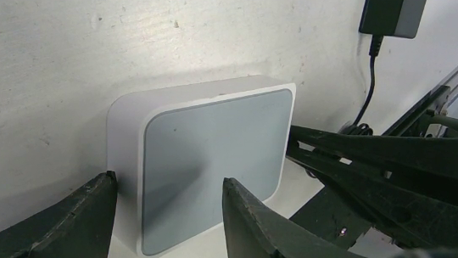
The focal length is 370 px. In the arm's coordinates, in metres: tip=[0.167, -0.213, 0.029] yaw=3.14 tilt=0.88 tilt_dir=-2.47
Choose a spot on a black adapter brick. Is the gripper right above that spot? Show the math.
Black adapter brick: at (395, 1)
Where the gripper would land: (167, 182)
Gap right in the image ≈ 0.209 m
Gap up in the image ≈ 0.067 m
Image right, in the arm's axes = (cos(yaw), sin(yaw)) = (cos(3.14), sin(3.14)) = (-1.000, 0.002)
Image up, in the arm's axes = (-sin(yaw), cos(yaw)) = (-0.002, -1.000)
Move = gap right · image right + gap up · image up = 0.209 · (-1.000, 0.002) + 0.067 · (-0.002, -1.000) = (-0.209, -0.067) m
New position = tip + move = (0.167, -0.213) + (-0.209, -0.067) = (-0.042, -0.280) m
Length of the move = √((-0.209)² + (-0.067)²) = 0.219 m
Lined up (within 0.02 m)? 0.219 ≥ 0.02, so no
